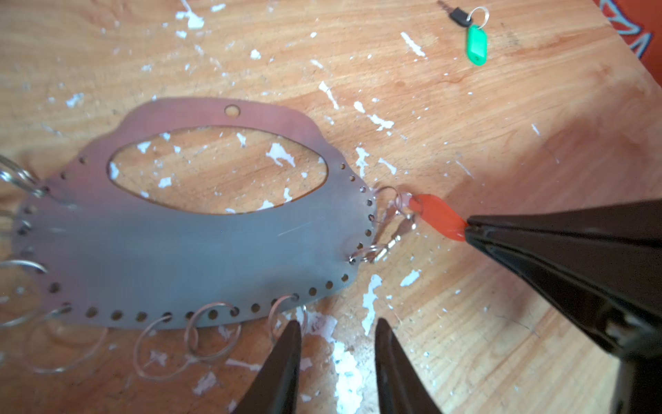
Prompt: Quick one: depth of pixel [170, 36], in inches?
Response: About 5.9 inches

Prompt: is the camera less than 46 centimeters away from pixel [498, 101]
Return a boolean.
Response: True

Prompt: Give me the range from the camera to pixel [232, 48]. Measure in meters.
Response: About 0.159 meters

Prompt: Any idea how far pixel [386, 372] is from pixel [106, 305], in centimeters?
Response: About 12.4 centimeters

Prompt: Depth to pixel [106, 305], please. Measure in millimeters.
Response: About 104 millimeters

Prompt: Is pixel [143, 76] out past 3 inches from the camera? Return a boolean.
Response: True

